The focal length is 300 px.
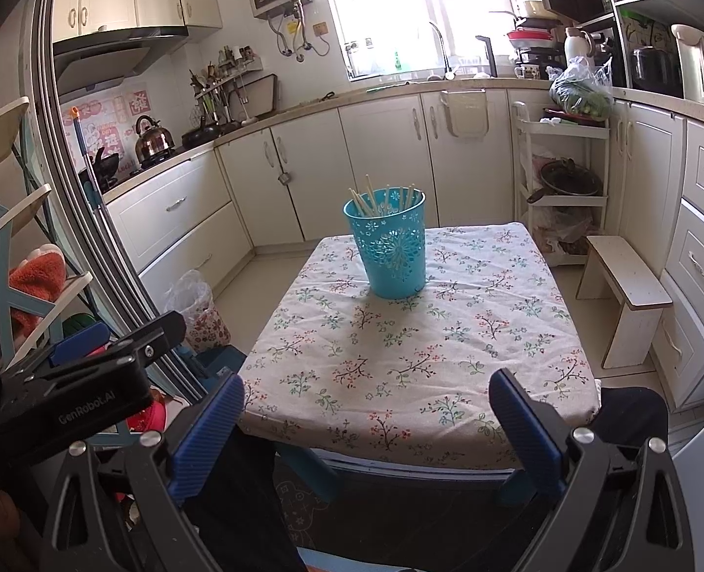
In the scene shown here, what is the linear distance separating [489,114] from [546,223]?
0.508 meters

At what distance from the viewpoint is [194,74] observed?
5.024 ft

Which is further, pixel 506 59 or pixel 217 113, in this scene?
pixel 217 113

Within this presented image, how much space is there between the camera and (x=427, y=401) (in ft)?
1.071

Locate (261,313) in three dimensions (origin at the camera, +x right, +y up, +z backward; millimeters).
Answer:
(-413, -125, -1327)

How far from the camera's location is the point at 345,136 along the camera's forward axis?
125.5cm

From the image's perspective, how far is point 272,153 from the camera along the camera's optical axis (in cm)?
139.1

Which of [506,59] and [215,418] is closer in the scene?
[215,418]

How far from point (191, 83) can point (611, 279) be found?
251.7cm

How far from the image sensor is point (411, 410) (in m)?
0.322

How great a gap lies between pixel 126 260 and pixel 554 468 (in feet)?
3.134

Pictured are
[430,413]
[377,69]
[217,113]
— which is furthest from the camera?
[217,113]

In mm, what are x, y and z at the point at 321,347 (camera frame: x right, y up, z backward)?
(-46, -93, -448)

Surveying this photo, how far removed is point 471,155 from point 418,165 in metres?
0.244

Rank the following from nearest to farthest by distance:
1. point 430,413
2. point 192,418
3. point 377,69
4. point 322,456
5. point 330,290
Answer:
point 192,418 < point 430,413 < point 330,290 < point 322,456 < point 377,69

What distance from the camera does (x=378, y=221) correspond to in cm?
41.7

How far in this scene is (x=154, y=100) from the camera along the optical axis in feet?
4.656

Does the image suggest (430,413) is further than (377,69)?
No

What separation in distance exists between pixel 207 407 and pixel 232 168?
1684 millimetres

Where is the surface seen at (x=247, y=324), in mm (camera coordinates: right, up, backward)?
(-469, -170, -1288)

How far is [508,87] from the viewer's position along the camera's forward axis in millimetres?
903

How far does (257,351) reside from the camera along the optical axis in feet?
1.533

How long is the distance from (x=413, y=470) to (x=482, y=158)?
47.05 inches
